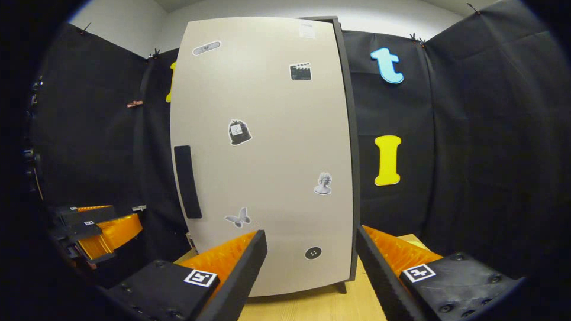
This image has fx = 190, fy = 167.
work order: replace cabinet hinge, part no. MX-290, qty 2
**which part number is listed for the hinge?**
MX-290

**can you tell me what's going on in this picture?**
a gripper with orange and black fingers is facing a pale cabinet door covered in small stickers, with black curtains and colourful letters around it.

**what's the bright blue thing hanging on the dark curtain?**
a letter t

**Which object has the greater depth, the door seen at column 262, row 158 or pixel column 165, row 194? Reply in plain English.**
Pixel column 165, row 194 is further away.

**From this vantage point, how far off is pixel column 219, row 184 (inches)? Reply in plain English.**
The camera is 10.9 in from pixel column 219, row 184.

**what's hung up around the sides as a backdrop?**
black fabric curtains

